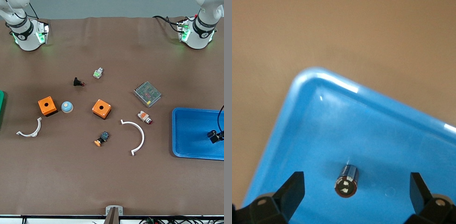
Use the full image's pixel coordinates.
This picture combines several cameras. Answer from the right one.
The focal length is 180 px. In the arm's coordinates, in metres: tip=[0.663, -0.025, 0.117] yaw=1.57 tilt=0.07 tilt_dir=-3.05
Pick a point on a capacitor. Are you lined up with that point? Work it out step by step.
Capacitor: pixel (347, 180)
Spot straight below the gripper: (362, 154)
Gap right in the image ~ -0.017 m
Gap up in the image ~ -0.021 m
Image right, in the arm's axes = (cos(yaw), sin(yaw)) = (cos(1.57), sin(1.57)) = (0.001, 1.000)
Image up, in the arm's axes = (-sin(yaw), cos(yaw)) = (-1.000, 0.001)
Move = gap right * image right + gap up * image up = -0.017 * (0.001, 1.000) + (-0.021) * (-1.000, 0.001) = (0.021, -0.017) m
New position = tip + move = (0.663, -0.025) + (0.021, -0.017) = (0.684, -0.042) m
Length of the move = sqrt(0.021**2 + (-0.017)**2) = 0.027 m
Lined up (within 0.02 m)? 0.027 >= 0.02, so no
